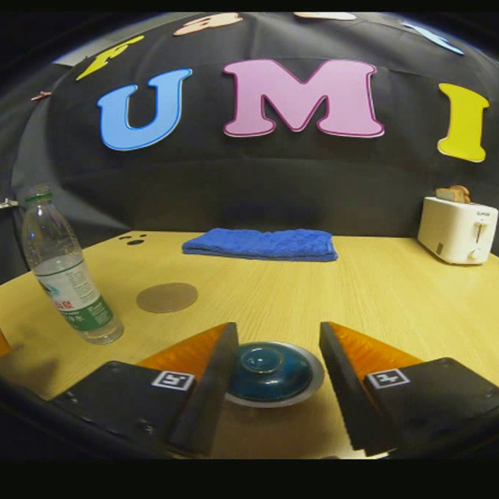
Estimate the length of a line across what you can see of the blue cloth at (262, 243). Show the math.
Physical size ≈ 34.6 cm
Endpoints: (185, 242), (332, 245)
Size in the image = sqrt((332 - 185)^2 + (245 - 242)^2) = 147 px
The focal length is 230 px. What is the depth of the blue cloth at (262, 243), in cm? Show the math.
Depth = focal length * physical size / size in the image = 230 * 34.6 / 147 = 54.1 cm
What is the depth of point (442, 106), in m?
0.401
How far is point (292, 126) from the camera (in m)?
0.504
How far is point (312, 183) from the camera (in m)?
0.577
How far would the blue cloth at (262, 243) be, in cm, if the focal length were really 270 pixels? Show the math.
Depth = focal length * physical size / size in the image = 270 * 34.6 / 147 = 63.6 cm
